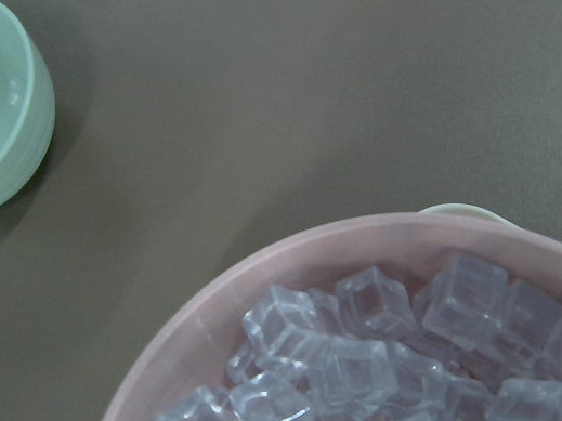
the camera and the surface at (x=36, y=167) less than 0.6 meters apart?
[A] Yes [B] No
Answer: A
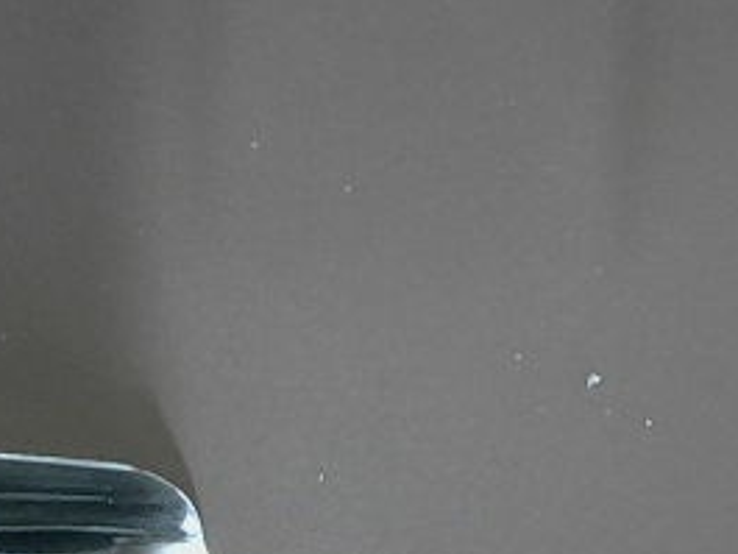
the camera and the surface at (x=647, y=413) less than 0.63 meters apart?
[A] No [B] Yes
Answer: B
